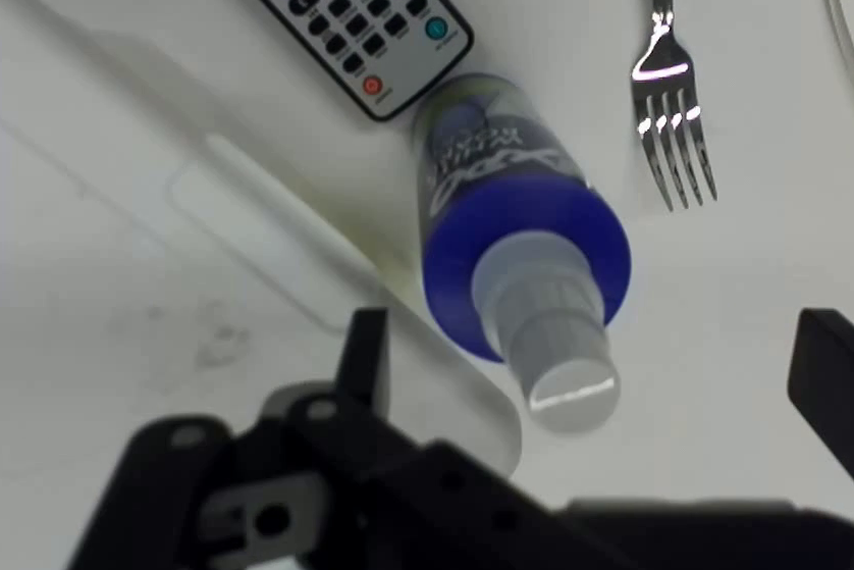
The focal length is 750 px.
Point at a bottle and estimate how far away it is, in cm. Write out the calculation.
Position in the image: (526, 261)
Edge pixels: (422, 260), (629, 248)
Apparent size = √((629 − 422)² + (260 − 248)²) = 207 px
Physical size ≈ 5.5 cm
Distance from the camera = focal length × physical size / apparent size = 750 × 5.5 / 207 = 19.9 cm
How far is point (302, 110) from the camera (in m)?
0.292
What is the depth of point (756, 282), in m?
0.339
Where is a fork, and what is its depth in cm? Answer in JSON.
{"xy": [666, 103], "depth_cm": 30.1}
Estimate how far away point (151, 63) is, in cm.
28.1
